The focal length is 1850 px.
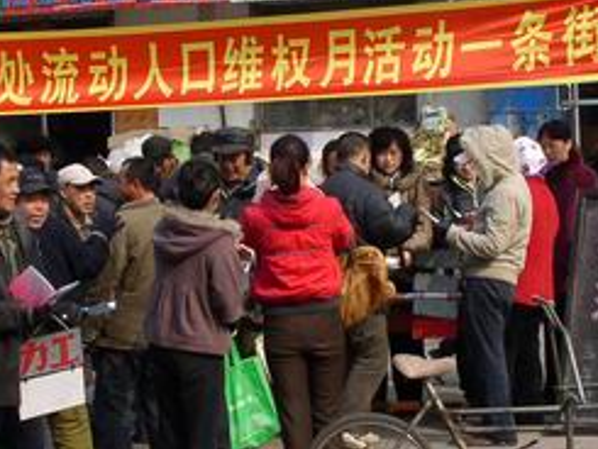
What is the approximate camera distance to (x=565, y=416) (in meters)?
8.15

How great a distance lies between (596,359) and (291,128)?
1135 cm

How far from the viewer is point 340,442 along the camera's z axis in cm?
837

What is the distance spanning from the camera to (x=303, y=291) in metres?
8.53

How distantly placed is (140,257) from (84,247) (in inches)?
13.3

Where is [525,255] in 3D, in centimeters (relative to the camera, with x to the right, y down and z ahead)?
(128, 17, 1040)

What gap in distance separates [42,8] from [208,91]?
10285 mm

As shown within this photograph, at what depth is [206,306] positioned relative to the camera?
8308 millimetres

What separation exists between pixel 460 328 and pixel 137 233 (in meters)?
1.92

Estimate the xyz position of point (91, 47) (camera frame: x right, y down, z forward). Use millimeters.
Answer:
(-1263, -1077, 11287)

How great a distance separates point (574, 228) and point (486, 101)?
999 centimetres

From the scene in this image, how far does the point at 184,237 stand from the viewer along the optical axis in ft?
27.3

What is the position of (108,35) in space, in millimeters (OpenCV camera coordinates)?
(-1157, -1149, 11264)

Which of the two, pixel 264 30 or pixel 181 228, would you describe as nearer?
pixel 181 228

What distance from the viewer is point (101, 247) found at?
9.66m

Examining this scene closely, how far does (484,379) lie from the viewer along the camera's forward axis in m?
10.1

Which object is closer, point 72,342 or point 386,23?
point 72,342

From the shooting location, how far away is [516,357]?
35.6ft

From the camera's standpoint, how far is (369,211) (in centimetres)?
996

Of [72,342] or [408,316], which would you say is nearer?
[72,342]

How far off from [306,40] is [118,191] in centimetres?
144
